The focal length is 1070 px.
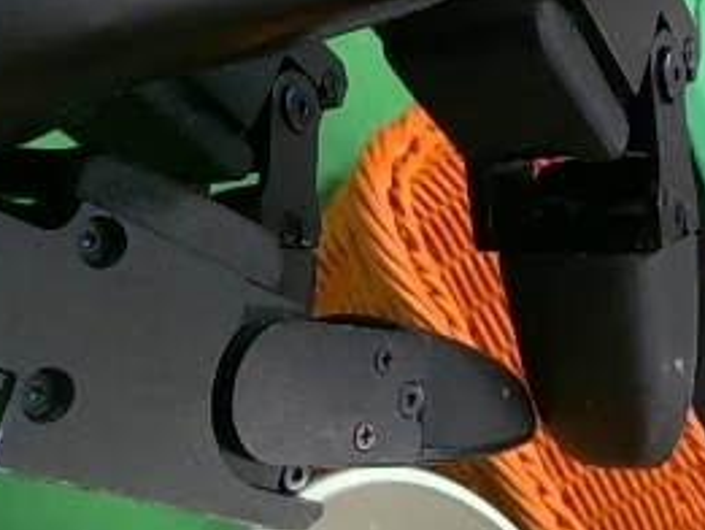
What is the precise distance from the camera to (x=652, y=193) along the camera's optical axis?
142 mm

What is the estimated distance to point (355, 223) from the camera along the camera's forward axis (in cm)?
31.1

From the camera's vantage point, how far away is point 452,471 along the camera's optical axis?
0.318 meters

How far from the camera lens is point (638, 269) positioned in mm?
144

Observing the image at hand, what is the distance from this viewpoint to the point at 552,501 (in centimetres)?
31.1

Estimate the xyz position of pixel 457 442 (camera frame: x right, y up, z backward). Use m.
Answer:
(0.016, -0.026, -0.154)

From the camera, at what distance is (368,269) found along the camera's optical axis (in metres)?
0.307

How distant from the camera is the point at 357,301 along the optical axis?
0.316m

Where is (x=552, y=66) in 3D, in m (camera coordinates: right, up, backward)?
(0.023, 0.023, -0.122)

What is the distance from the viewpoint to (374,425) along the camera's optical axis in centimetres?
14.1

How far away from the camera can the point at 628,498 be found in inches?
18.99
